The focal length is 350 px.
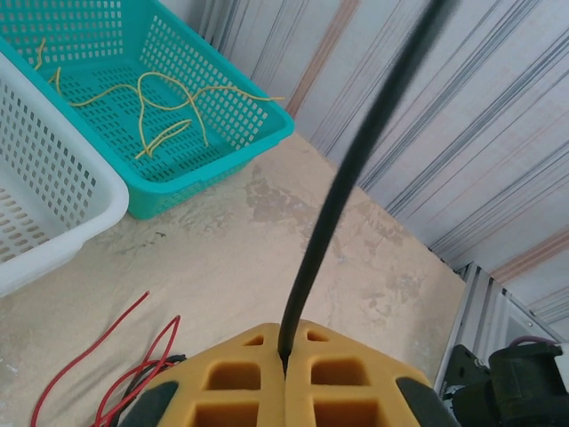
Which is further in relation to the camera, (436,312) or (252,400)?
(436,312)

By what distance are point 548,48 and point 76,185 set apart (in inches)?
24.35

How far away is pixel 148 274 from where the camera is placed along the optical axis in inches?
14.83

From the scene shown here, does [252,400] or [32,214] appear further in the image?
[32,214]

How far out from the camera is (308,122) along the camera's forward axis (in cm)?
73.6

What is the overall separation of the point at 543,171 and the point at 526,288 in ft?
0.740

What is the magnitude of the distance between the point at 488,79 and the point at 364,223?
11.53 inches

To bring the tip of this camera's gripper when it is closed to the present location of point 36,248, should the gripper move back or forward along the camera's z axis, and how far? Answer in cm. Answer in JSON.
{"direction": "forward", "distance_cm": 15.0}

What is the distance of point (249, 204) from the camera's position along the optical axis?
1.656 ft

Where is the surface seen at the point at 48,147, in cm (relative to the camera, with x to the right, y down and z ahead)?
(-22.3, -6.1, 32.9)

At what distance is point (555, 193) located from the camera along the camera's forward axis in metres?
0.541

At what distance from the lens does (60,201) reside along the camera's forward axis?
0.343m

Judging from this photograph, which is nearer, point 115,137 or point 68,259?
point 68,259

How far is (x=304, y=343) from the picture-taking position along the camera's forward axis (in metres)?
0.078

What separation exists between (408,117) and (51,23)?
0.567 m

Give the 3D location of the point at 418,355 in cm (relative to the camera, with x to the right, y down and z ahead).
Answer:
(18.6, 19.5, 46.6)

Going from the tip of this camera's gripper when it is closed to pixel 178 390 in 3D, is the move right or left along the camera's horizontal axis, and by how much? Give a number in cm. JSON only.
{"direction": "left", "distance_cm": 1.9}

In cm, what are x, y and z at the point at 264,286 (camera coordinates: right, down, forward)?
(-2.0, 9.3, 43.1)

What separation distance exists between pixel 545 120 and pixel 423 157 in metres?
0.184

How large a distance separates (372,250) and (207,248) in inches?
10.74

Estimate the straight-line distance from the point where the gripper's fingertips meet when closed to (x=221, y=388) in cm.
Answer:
2.5

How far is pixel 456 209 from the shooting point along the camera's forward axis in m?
0.638

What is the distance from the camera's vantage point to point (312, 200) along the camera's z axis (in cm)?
57.2

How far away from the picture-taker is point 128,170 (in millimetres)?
317

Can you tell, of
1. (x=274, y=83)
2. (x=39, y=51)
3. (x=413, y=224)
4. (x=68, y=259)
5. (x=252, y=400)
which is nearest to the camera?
(x=252, y=400)

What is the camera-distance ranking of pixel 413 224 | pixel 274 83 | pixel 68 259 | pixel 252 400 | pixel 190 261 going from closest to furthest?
pixel 252 400 → pixel 68 259 → pixel 190 261 → pixel 413 224 → pixel 274 83

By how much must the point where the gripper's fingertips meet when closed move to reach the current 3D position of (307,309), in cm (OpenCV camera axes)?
(3.2, 8.9, 34.2)
